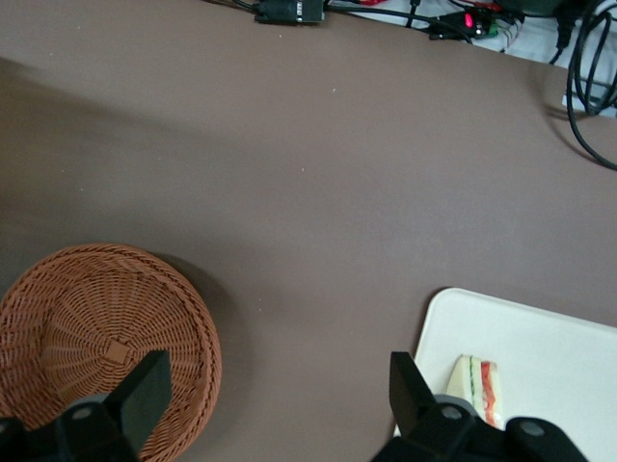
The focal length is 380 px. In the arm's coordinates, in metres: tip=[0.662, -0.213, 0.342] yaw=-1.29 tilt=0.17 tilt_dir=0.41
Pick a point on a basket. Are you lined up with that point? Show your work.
Basket: pixel (88, 328)
Spot straight below the gripper: (306, 276)
Offset right in the image ≈ -0.291 m
Offset up in the image ≈ -0.066 m
Image right, in the arm's axes = (cos(yaw), sin(yaw)) = (cos(-1.29), sin(-1.29)) = (0.277, -0.961)
Image up, in the arm's axes = (-sin(yaw), cos(yaw)) = (0.961, 0.277)
Move = offset right * image right + offset up * image up = -0.291 * (0.277, -0.961) + (-0.066) * (0.961, 0.277) = (-0.144, 0.261) m
Goal = tip + move = (0.662, -0.213) + (-0.144, 0.261) = (0.518, 0.048) m
Distance to move = sqrt((-0.144)^2 + 0.261^2) = 0.298 m
Lined up (within 0.02 m)? 0.298 >= 0.02, so no
